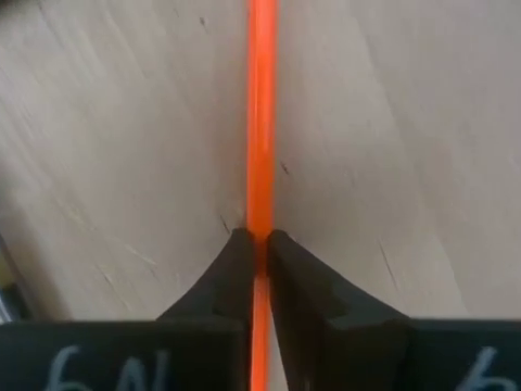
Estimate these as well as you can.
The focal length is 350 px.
Question: How far is the orange pencil near (x=261, y=109) from the tool's pointing line, up or down, in the wrist camera image, in inches? Tell me briefly.
Answer: Jog 1.7 inches up.

